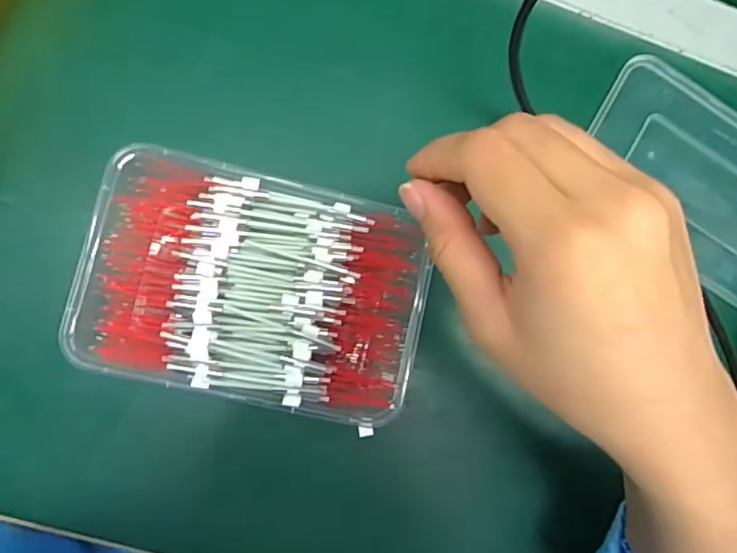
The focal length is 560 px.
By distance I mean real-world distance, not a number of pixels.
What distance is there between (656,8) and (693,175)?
11.8 centimetres

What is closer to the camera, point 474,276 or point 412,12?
point 474,276

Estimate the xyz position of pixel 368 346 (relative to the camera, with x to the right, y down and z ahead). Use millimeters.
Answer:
(0, 36, 285)

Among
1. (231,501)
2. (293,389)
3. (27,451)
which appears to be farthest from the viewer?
(231,501)

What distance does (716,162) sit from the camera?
37.1 cm

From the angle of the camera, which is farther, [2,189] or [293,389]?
[2,189]

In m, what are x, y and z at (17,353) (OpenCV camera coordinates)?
(-0.193, 0.042, 0.307)

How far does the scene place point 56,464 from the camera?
30.3 cm

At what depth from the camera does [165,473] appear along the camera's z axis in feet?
1.084

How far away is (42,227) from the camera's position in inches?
12.57

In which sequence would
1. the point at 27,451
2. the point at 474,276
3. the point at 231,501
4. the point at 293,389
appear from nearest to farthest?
the point at 474,276
the point at 293,389
the point at 27,451
the point at 231,501

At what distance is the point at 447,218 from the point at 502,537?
0.245 m

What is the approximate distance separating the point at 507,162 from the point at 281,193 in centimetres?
14.4

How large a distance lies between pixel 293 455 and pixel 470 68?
28.2cm

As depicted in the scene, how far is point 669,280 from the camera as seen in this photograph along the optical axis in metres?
0.165

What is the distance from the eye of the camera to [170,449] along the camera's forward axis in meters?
0.333

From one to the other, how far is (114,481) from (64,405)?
0.167ft

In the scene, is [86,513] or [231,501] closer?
[86,513]

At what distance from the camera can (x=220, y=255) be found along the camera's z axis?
274 millimetres

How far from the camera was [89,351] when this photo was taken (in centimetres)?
26.5

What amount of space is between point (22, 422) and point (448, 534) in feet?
0.849

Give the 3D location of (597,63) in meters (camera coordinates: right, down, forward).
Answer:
(0.153, -0.142, 0.374)

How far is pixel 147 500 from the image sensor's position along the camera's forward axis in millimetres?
323
